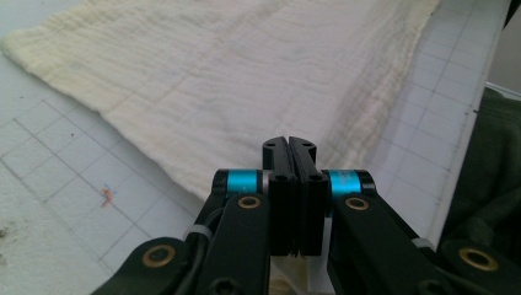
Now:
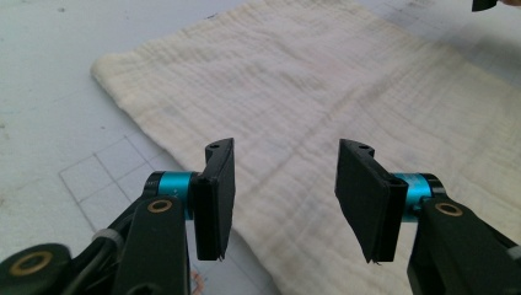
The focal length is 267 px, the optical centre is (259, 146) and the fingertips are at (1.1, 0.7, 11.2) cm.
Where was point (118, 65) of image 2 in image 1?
[24, 38]
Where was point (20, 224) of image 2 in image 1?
out of view
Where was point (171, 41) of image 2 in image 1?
[76, 10]
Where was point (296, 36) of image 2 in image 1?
out of view
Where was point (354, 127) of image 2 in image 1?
[244, 42]
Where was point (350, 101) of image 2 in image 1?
[242, 23]
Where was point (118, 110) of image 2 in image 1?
[29, 75]
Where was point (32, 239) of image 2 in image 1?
out of view
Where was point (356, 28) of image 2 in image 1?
out of view
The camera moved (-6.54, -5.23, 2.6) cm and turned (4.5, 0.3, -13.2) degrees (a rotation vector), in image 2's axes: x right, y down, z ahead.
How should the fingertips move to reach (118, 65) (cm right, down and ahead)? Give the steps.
Match in image 1: (24, 38)
Lens distortion: small
With the camera's turn undone = (24, 38) rotated by (-4.5, -0.3, 13.2) degrees = (57, 12)
Shift in x = 57 - 118 = -61 px
Pixels from centre = 57 - 259 = -202 px
Depth = (focal length * move right - pixels from centre * move ahead) / shift = (267 * (-6.54) - (-202) * 2.6) / (-61) = (-1746.18 - (-525.2)) / (-61) = -1220.98 / (-61) = 20.0 cm
Right of the camera = (x - centre x) * depth / focal length = (118 - 259) * 20.0 / 267 = -10.6 cm
Down from the camera = (y - centre y) * depth / focal length = (65 - 146) * 20.0 / 267 = -6.1 cm
From the fingertips = (right, down, depth) - fingertips = (-10.6, -6.1, 20.0) - (1.1, 0.7, 11.2) = (-11.7, -6.8, 8.8) cm
If I closed now, would that point be between the fingertips? no
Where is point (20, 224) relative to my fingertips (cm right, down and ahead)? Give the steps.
Match in image 1: out of view, so can't triangulate
Estimated depth: about 12.5 cm
Right of the camera = (x - centre x) * depth / focal length = (20 - 259) * 12.5 / 267 = -11.2 cm
Down from the camera = (y - centre y) * depth / focal length = (224 - 146) * 12.5 / 267 = 3.7 cm
From the fingertips = (right, down, depth) - fingertips = (-11.2, 3.7, 12.5) - (1.1, 0.7, 11.2) = (-12.3, 3.0, 1.3) cm
If I closed now, would that point be between the fingertips? no
